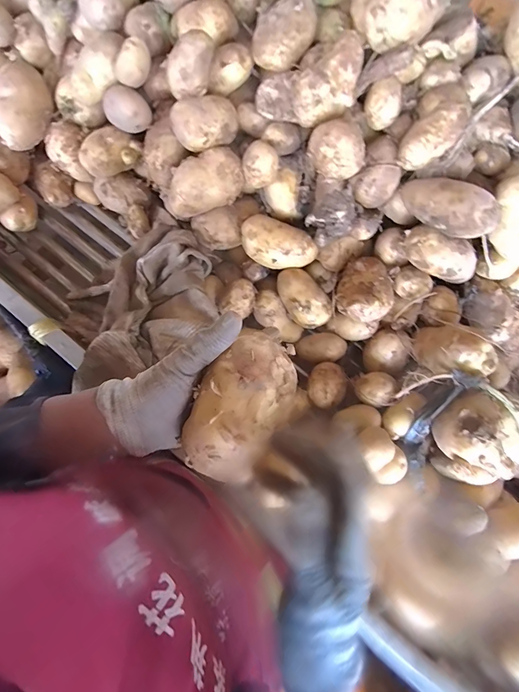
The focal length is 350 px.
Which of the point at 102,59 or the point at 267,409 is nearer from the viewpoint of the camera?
the point at 267,409

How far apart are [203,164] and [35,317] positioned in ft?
0.98

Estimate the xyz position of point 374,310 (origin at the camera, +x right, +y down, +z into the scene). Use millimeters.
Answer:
(144, -45, 436)

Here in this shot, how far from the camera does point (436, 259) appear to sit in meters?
0.42

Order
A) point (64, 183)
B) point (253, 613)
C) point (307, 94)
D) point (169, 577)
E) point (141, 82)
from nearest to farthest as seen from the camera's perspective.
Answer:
point (169, 577), point (253, 613), point (307, 94), point (141, 82), point (64, 183)

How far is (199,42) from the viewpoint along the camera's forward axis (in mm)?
386

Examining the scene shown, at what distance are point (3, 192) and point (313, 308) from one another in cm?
46.4

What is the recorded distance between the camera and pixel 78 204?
0.57m

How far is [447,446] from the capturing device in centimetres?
40.2

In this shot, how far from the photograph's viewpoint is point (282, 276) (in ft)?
1.62

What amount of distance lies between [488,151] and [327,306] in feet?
0.88

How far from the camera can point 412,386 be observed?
1.445ft

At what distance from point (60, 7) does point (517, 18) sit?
56.6cm

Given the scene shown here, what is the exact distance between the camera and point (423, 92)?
0.44 meters

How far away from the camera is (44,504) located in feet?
0.76

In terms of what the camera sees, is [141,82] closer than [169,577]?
No

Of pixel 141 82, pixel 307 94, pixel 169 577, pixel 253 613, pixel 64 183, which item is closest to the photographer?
pixel 169 577

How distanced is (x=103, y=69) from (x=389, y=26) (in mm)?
339

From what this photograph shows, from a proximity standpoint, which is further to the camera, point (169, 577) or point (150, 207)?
point (150, 207)

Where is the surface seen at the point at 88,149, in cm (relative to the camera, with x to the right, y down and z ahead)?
(-23.4, -26.9, 47.6)

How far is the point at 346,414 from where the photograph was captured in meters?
0.43

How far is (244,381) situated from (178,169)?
319 mm

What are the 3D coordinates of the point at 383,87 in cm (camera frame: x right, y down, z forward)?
(14.7, -30.7, 41.4)
